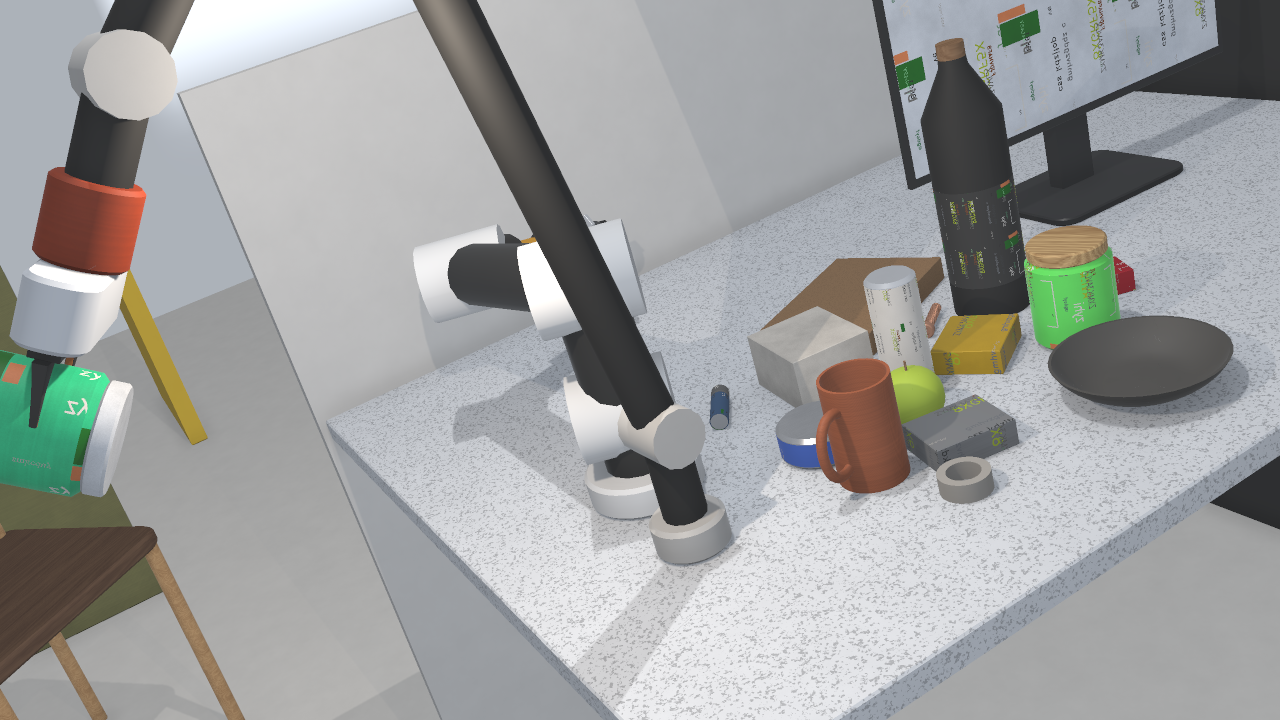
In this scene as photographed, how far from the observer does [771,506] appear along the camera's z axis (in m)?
1.203

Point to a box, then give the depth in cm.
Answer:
(976,344), 132.9 cm

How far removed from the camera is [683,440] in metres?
1.109

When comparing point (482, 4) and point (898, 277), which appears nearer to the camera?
point (898, 277)

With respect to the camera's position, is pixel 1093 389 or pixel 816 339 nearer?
pixel 1093 389

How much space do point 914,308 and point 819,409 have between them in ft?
0.461

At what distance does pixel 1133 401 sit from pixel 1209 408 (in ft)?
0.235

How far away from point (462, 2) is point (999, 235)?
71.5cm

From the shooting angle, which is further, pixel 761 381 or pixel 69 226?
pixel 761 381

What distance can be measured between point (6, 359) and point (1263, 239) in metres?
1.285

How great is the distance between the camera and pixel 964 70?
52.97 inches

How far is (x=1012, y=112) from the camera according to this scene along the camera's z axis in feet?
5.331

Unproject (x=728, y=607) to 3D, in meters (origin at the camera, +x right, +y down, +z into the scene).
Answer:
(0.075, 0.211, 1.077)

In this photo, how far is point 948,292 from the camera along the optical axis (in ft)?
5.031

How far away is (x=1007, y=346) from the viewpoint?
1329mm

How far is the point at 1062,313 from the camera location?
129.5 centimetres

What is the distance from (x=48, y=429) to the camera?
0.817 m

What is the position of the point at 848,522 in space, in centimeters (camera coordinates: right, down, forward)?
(18.9, 14.7, 114.4)
